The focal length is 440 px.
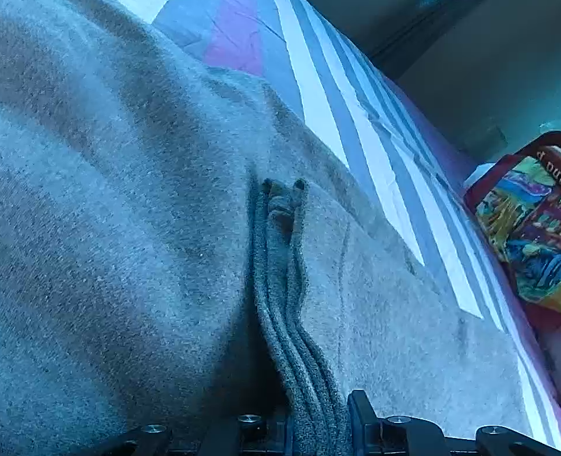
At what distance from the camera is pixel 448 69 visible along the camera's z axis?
2.00 meters

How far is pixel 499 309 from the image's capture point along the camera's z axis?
1.820ft

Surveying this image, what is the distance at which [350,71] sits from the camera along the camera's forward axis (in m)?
0.76

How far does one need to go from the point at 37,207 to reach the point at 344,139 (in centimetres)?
35.5

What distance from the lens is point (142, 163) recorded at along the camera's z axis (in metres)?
0.16

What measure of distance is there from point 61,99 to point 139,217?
0.06 meters

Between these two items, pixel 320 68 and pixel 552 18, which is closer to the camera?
pixel 320 68

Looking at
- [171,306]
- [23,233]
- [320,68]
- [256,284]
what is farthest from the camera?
[320,68]

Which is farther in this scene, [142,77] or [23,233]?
[142,77]

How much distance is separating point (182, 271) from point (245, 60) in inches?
10.28

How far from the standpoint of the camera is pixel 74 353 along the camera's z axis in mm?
97

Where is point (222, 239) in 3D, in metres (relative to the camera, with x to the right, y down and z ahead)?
(-0.021, 0.004, 0.156)

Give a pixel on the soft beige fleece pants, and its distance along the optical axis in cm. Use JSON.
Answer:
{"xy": [31, 219], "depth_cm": 10.3}

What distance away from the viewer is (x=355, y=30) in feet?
6.19

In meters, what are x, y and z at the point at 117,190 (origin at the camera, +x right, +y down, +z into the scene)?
(-0.054, -0.014, 0.138)

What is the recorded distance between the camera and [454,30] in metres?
1.83

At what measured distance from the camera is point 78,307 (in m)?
0.10

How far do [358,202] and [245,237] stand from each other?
0.421ft
